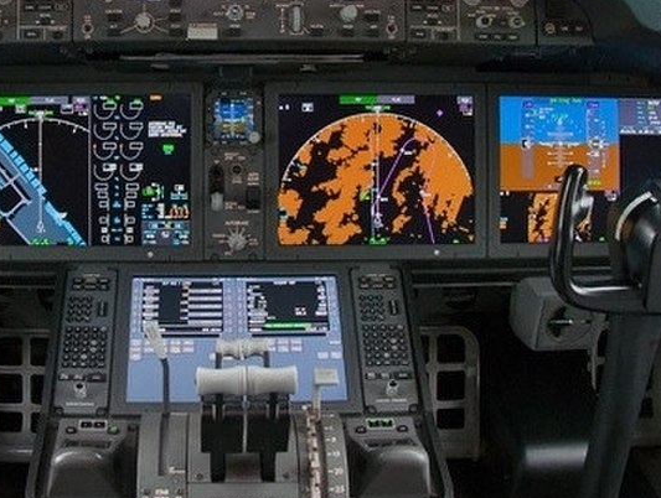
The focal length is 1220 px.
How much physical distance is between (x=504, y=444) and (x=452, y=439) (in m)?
0.32

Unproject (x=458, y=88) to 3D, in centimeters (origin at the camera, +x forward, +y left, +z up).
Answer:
(319, -33, 42)

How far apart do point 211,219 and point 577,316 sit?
3.29 ft

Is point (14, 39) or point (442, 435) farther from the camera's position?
point (442, 435)

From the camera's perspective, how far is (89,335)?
303 centimetres

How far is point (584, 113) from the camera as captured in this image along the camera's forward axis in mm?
3223

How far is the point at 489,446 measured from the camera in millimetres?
3474

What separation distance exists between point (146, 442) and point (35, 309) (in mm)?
833

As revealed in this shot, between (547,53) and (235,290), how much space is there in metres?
0.98

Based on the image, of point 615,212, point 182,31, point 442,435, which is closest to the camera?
point 615,212

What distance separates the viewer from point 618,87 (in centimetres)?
324

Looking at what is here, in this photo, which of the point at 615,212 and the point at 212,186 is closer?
the point at 615,212

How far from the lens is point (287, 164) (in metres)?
3.17

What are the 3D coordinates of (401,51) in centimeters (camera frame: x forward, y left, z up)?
(304, -17, 49)

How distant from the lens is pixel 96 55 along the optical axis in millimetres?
3010

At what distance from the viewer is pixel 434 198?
3.20 m

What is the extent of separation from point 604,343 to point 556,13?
43.8 inches

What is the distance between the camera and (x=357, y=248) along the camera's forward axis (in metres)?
3.20

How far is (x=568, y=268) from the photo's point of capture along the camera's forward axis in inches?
96.1

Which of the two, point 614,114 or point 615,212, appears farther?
point 614,114

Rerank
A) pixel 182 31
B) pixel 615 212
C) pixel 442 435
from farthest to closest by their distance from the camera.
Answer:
pixel 442 435 → pixel 182 31 → pixel 615 212

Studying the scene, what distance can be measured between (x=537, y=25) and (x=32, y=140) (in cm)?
131

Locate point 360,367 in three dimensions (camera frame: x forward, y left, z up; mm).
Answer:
(3044, -71, -292)
